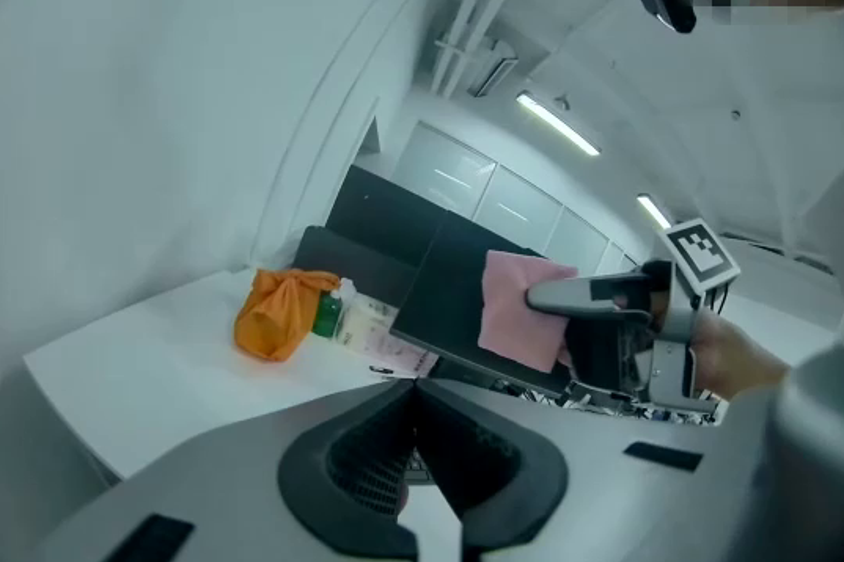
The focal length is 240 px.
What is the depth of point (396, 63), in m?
1.534
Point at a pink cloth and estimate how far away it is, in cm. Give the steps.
Pixel: (516, 333)
Opposite edges: (484, 304), (566, 319)
Size in pixels = sqrt((566 - 484)**2 + (319 - 304)**2) = 83 px
Actual size ~ 8.1 cm
Depth = focal length * actual size / size in pixels = 240 * 8.1 / 83 = 23.4 cm
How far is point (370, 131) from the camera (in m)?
1.990
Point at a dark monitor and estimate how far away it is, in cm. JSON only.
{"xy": [439, 316], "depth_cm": 55.2}
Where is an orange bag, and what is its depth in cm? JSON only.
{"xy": [275, 319], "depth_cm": 42.2}
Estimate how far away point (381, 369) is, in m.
0.584
